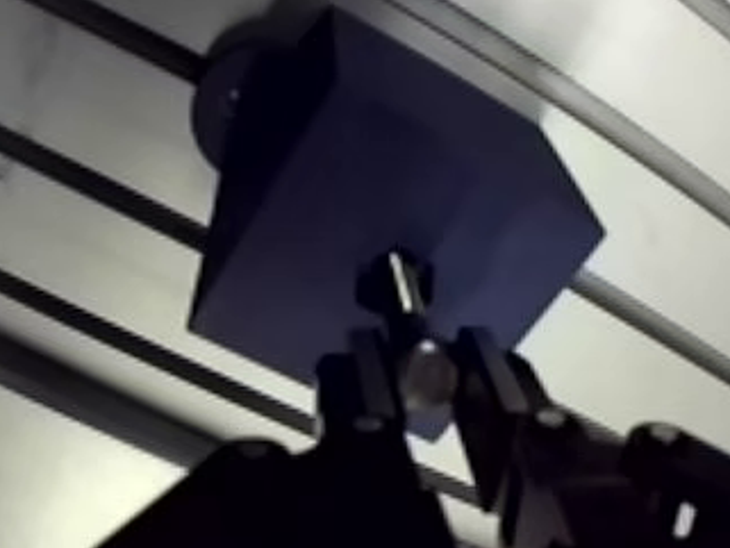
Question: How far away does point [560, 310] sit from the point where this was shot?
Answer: About 11.8 inches.

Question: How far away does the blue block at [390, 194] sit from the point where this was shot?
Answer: About 7.7 inches.

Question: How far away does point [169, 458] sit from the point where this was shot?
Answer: About 12.2 inches.

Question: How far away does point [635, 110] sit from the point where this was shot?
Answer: About 10.3 inches.

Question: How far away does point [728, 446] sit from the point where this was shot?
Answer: About 13.3 inches.

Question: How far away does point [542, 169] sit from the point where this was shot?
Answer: About 8.5 inches.

